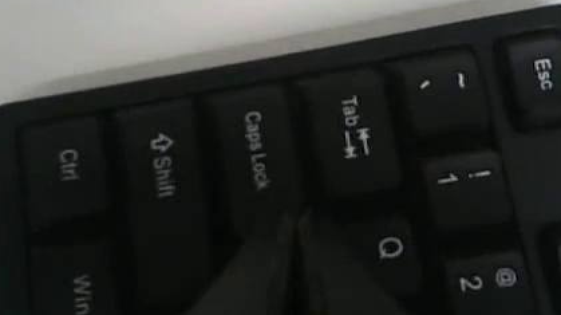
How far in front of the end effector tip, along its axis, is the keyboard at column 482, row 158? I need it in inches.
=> 0.5 inches
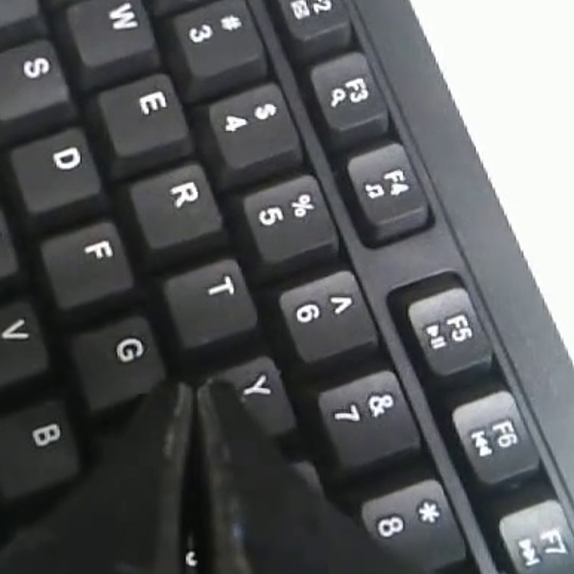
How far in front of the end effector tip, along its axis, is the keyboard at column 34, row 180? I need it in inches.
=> 1.2 inches
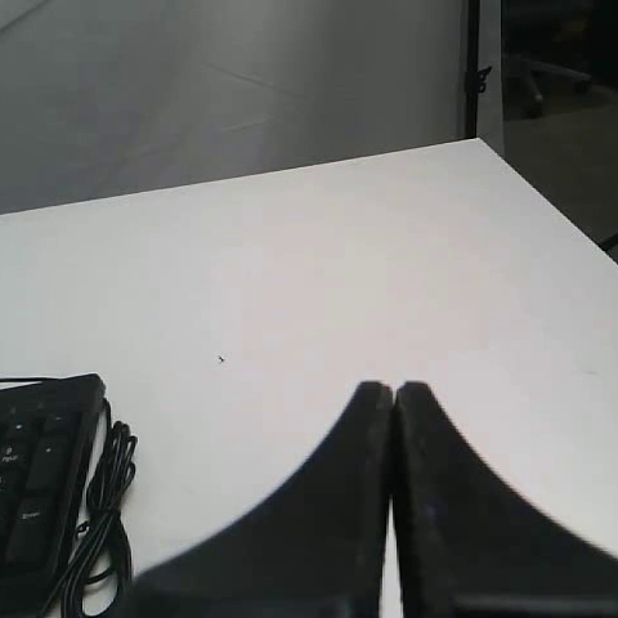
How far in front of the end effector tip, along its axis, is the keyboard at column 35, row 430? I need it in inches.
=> 6.8 inches
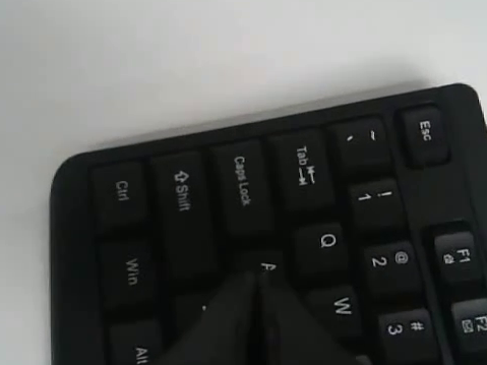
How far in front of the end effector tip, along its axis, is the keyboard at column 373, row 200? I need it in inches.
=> 1.4 inches
